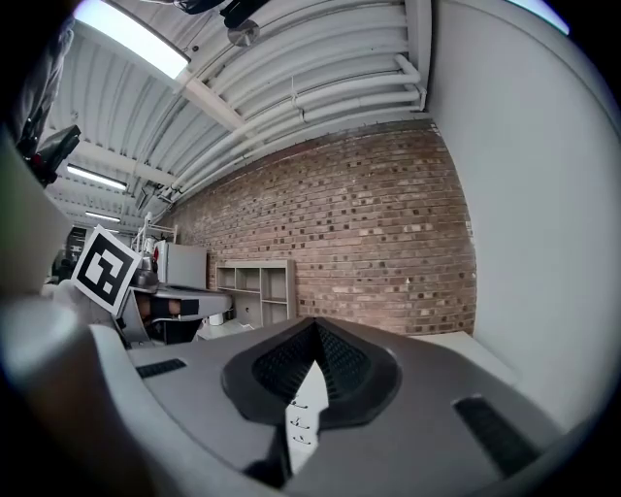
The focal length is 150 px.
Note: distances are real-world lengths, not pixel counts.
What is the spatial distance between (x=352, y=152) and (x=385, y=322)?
137.8 cm

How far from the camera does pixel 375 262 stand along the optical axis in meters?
0.984

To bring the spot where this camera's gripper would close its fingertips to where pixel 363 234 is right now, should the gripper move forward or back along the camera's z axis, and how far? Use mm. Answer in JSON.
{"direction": "forward", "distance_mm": 930}

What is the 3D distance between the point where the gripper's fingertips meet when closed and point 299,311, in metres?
1.157

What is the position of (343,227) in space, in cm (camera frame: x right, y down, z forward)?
(22.3, -15.4, 109.6)

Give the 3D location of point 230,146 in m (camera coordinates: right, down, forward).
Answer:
(-0.937, -1.139, 1.327)

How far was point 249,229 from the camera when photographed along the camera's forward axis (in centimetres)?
146.0

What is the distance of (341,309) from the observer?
1038 millimetres

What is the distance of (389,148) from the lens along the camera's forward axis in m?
1.018

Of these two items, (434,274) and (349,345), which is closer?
(349,345)

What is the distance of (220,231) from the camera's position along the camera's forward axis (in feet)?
5.461

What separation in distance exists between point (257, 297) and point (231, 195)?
50.78 inches

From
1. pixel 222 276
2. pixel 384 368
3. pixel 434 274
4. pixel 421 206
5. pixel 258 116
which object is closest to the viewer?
pixel 384 368

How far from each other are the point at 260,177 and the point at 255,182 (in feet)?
0.261

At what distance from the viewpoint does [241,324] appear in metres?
1.233

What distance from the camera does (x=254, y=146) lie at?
136.3 centimetres

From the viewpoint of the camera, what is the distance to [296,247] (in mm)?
1227

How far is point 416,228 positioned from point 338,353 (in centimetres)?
109.8

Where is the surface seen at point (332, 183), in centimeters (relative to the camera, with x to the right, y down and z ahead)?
(14.9, -53.4, 116.9)

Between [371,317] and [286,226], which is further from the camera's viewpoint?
[286,226]

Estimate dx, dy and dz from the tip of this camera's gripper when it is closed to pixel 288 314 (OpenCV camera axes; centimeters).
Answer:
(-18.4, 44.4, 92.7)

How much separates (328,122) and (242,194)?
119.9cm

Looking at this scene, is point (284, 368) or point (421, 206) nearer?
point (284, 368)

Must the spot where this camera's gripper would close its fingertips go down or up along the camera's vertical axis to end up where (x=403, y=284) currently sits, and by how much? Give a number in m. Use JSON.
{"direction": "down", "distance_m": 0.197}

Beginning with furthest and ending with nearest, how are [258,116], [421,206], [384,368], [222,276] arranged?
[222,276]
[258,116]
[421,206]
[384,368]

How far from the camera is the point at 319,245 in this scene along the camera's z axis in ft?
3.782

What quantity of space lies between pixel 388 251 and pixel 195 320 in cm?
105.2
